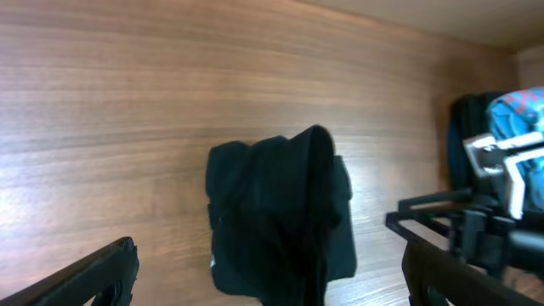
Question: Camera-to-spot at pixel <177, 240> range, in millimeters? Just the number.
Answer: 343

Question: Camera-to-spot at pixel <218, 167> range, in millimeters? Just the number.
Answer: 355

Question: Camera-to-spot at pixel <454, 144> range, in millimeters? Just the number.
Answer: 585

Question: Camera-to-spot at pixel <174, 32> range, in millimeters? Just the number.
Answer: 370

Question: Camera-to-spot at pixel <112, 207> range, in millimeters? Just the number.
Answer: 318

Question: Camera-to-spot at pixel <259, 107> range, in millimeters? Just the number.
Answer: 412

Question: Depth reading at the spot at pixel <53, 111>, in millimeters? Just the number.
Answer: 304

